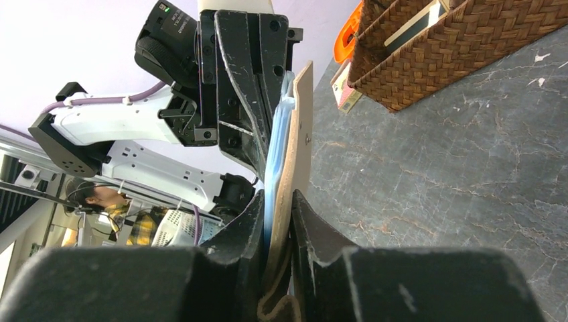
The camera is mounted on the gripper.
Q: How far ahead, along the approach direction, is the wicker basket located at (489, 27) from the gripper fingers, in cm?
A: 17.0 cm
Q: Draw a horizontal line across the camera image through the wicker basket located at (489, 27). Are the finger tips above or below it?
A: below
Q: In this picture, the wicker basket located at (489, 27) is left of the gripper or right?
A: right
